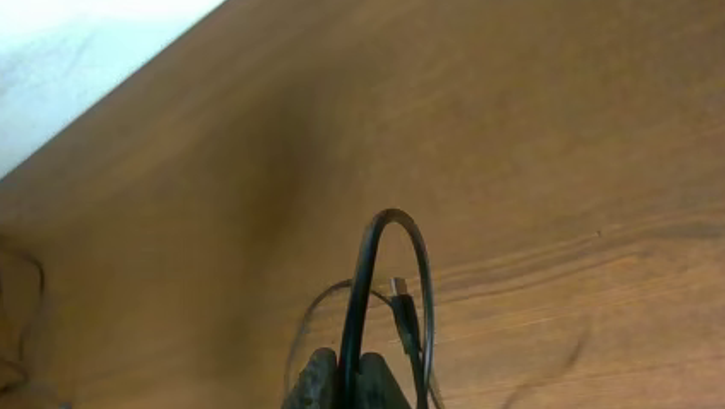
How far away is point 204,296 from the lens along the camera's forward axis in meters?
0.645

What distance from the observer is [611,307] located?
399 millimetres

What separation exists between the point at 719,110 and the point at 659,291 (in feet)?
0.419

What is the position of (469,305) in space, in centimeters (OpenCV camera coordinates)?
(8.7, 8.2, 46.0)

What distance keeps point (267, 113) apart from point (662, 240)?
1.323 feet

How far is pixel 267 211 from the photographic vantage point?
0.597 m

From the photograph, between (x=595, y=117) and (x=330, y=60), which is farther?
(x=330, y=60)

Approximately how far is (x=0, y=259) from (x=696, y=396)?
1.032m

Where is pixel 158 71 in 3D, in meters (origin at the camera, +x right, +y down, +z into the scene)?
(-0.275, -0.179, 0.732)

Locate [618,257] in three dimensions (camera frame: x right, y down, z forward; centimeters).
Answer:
(18.1, 3.7, 39.8)

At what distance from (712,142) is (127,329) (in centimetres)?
67.8

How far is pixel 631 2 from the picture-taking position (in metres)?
0.402

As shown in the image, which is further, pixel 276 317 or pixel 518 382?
pixel 276 317

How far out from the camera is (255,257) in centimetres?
60.2

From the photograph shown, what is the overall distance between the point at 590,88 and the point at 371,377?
391 millimetres

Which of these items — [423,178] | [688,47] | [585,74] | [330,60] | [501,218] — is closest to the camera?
[688,47]

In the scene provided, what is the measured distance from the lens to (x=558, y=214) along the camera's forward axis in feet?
1.391

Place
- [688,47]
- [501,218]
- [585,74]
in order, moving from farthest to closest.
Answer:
[501,218] → [585,74] → [688,47]

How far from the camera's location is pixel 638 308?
0.389 m

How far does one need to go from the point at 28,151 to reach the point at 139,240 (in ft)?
1.180

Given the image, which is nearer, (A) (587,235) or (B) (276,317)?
(A) (587,235)

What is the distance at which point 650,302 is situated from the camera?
1.262 ft

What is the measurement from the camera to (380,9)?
0.531 meters
